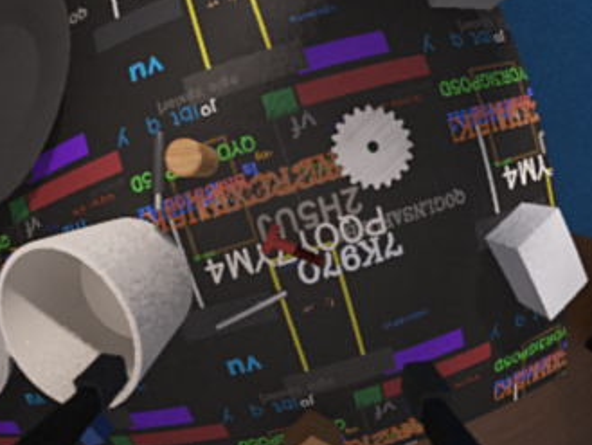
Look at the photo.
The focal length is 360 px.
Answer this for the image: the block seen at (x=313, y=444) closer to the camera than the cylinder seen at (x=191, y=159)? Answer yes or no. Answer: No.
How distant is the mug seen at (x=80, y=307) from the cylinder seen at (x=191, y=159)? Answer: 14.1 centimetres.
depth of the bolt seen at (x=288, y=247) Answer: 21.2 centimetres.
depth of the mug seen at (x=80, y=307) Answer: 21.4 centimetres.
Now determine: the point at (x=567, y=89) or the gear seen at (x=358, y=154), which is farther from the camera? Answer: The point at (x=567, y=89).
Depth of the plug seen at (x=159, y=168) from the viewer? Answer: 20.9 centimetres.
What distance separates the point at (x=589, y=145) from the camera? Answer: 44.9 centimetres.
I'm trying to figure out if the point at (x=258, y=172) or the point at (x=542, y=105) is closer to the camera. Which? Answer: The point at (x=258, y=172).
